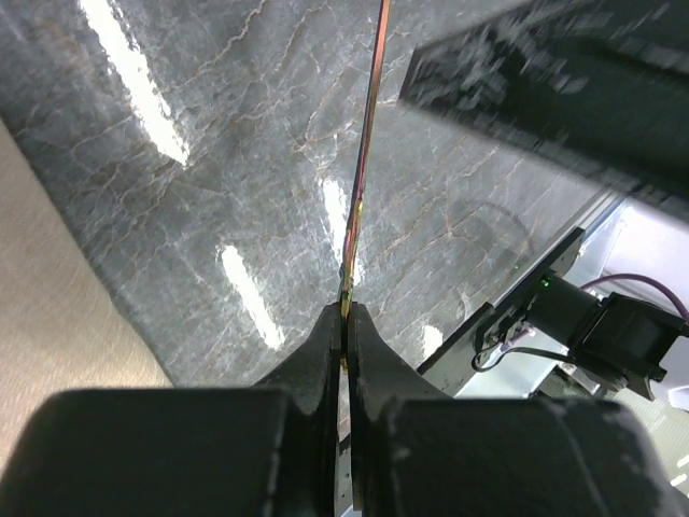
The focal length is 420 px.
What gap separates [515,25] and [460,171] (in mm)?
172

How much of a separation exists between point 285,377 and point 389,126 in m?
0.138

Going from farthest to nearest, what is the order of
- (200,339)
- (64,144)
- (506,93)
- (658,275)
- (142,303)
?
1. (658,275)
2. (200,339)
3. (142,303)
4. (64,144)
5. (506,93)

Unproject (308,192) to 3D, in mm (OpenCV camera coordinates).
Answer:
(-18, -28, 176)

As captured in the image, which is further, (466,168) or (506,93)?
(466,168)

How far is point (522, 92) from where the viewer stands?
3.35 inches

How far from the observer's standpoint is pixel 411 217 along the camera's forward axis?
0.789ft

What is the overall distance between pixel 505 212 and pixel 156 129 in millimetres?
274

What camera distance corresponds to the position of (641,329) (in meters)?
0.386

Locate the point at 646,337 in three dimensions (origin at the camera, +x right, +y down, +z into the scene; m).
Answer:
(0.270, 0.071, 0.381)

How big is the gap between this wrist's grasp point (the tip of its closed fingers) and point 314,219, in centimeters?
5.4

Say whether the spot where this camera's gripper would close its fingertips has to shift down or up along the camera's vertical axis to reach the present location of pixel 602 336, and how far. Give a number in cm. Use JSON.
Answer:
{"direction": "down", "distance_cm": 5.5}

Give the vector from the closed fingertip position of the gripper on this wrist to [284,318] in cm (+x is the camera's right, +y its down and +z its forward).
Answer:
(-3.1, 1.0, 5.8)

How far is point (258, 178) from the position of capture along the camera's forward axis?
156 millimetres

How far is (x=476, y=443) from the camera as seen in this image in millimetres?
31

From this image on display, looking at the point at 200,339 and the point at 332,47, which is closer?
the point at 332,47

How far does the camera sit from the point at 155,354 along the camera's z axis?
0.164 meters

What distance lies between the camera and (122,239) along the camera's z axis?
13.2cm

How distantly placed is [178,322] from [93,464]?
143mm

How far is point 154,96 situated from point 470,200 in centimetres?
21.3

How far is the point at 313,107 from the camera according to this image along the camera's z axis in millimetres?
156

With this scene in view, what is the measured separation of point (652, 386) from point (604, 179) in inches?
14.99

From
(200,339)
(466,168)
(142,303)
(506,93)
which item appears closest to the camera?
(506,93)

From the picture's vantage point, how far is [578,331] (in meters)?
0.424

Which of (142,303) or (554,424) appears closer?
(554,424)

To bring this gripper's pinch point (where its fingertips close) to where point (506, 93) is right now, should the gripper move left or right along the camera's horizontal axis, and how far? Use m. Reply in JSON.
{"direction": "right", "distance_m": 0.034}

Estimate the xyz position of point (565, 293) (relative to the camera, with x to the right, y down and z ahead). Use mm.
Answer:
(229, 35, 446)
